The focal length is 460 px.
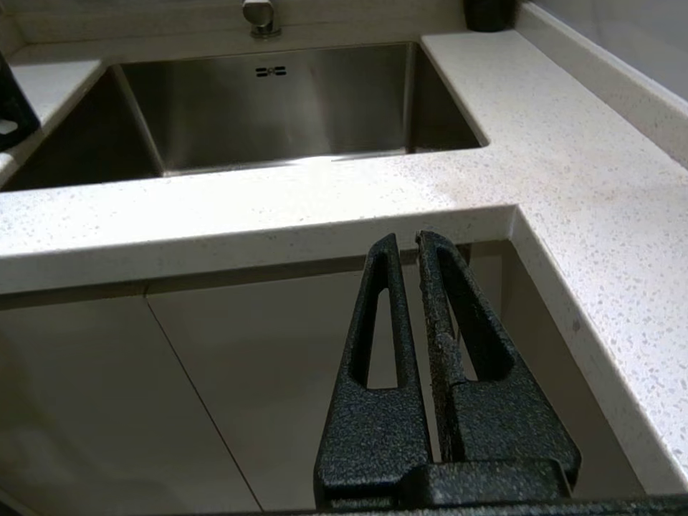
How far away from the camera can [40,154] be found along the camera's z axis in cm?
56.5

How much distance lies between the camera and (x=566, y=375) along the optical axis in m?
0.351

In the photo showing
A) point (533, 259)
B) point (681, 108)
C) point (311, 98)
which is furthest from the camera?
point (311, 98)

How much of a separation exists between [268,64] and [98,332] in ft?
1.647

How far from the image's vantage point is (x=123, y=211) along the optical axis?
1.394 feet

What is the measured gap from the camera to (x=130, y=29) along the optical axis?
81.4 cm

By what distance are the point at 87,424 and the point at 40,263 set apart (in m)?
0.283

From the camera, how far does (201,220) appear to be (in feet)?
1.327

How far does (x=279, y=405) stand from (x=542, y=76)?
21.43 inches

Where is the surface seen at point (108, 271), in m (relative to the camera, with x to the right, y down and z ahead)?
(-0.199, 0.012, 0.407)

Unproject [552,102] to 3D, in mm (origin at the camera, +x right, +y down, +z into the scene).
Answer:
(246, -183, 526)

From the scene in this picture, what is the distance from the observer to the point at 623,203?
1.228 feet

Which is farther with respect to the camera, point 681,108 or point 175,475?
point 175,475

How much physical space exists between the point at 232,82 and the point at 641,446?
756 millimetres

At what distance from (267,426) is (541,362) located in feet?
1.251

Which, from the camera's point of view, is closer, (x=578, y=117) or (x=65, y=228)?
(x=65, y=228)

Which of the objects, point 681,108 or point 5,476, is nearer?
point 681,108

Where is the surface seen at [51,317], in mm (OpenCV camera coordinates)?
(-276, 56, 458)

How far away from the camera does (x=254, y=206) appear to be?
413 mm

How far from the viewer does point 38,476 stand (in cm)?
66.2

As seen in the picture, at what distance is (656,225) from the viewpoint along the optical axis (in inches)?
13.78

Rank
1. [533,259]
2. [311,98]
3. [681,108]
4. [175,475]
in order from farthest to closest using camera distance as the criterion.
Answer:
[311,98]
[175,475]
[681,108]
[533,259]

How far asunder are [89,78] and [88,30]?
6.90 inches
